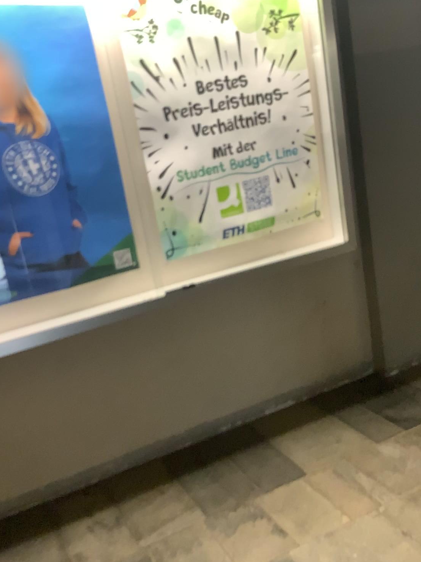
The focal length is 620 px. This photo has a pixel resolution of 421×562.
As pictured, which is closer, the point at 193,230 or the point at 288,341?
the point at 193,230

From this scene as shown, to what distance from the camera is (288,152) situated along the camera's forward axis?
9.31 feet

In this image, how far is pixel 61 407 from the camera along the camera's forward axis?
8.68 ft

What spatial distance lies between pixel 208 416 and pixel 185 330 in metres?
0.45

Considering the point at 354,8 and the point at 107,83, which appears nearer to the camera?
the point at 107,83

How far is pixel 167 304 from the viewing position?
108 inches

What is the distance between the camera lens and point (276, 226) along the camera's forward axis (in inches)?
114

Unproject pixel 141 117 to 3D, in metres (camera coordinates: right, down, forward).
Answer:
(-0.28, -0.67, 2.53)

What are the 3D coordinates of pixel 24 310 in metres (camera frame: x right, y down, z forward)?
(-0.74, 0.12, 2.46)

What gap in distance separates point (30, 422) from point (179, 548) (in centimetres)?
83

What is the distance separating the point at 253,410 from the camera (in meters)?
3.06

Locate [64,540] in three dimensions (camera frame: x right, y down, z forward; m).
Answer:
(-0.56, 1.00, 2.40)

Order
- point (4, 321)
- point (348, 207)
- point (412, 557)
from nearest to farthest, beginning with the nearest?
point (412, 557), point (4, 321), point (348, 207)

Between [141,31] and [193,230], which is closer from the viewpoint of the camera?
[141,31]

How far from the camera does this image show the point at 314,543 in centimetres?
214

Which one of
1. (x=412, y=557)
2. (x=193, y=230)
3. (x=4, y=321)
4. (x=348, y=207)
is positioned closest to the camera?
(x=412, y=557)

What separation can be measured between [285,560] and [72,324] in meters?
1.16

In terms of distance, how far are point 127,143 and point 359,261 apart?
53.1 inches

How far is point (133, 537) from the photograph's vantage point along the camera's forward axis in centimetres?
234

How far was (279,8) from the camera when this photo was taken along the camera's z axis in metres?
2.67

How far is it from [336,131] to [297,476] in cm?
155

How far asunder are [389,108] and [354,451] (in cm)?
162

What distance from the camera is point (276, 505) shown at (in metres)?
2.37
